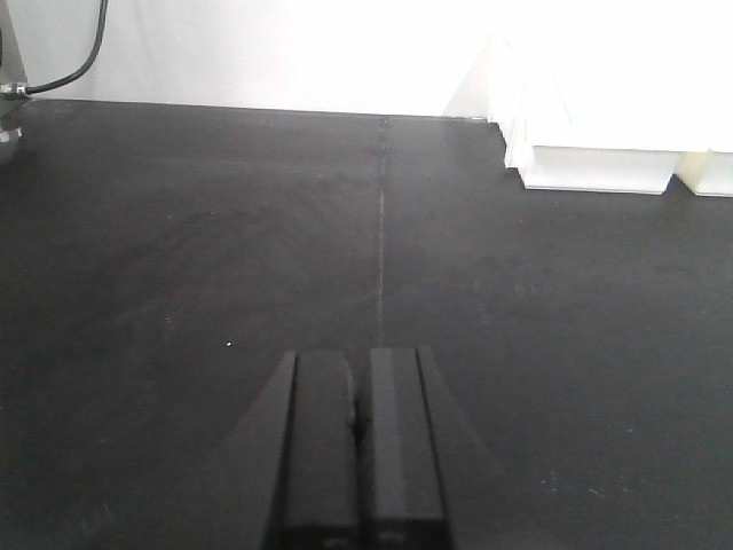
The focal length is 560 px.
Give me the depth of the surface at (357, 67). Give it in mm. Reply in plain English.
The estimated depth of the surface at (357, 67) from the camera is 709 millimeters.
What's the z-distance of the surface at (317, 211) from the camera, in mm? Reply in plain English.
The surface at (317, 211) has a depth from the camera of 499 millimeters.
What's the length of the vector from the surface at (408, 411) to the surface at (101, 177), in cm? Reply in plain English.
Between the surface at (408, 411) and the surface at (101, 177), the distance is 52.3 centimeters.
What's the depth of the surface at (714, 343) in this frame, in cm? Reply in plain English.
The range from the camera to the surface at (714, 343) is 36.4 centimeters.
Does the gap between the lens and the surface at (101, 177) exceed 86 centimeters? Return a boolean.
false
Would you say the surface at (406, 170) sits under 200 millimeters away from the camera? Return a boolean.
false
